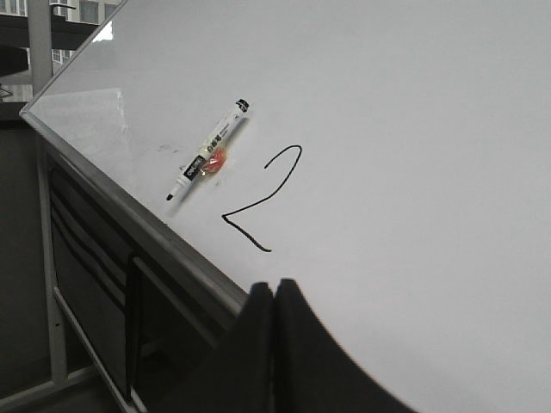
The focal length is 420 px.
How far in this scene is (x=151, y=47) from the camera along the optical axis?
0.71 metres

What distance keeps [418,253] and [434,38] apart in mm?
226

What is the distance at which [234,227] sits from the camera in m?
0.41

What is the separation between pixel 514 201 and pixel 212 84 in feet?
1.31

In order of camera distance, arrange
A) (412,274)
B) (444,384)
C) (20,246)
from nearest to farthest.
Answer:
(444,384) → (412,274) → (20,246)

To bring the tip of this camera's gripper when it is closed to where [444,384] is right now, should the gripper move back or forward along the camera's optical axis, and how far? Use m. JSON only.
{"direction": "forward", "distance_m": 0.140}

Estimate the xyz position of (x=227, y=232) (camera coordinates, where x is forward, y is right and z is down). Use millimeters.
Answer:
(409, -50, 34)

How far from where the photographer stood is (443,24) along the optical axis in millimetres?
413

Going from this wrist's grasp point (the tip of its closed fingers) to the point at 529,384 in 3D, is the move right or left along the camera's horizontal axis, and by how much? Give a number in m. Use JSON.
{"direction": "right", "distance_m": 0.139}

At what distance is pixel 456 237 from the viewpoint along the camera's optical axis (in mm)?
299

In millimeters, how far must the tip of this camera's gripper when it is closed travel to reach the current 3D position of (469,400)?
190

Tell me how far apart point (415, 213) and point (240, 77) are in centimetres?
31.1

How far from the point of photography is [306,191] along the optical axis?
0.39 metres

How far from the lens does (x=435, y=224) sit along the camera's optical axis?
0.31 m

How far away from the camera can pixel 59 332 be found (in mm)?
1128

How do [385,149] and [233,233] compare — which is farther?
[233,233]

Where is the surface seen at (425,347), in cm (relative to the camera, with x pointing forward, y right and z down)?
(27.2, 9.4, 9.6)

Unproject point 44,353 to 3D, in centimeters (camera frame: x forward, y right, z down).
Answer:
(114.3, -63.0, 41.9)

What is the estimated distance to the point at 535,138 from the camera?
309mm

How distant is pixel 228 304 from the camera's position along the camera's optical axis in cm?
35.4

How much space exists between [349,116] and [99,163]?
37.4 cm

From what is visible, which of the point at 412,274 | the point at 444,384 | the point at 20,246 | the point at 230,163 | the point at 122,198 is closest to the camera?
the point at 444,384

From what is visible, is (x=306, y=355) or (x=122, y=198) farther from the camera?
(x=122, y=198)

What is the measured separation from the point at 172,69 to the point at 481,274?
52.4 cm

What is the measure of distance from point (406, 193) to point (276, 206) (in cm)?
12.0

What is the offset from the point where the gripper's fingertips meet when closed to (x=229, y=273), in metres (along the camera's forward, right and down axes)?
(0.263, -0.045, 0.037)

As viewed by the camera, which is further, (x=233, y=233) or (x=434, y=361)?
(x=233, y=233)
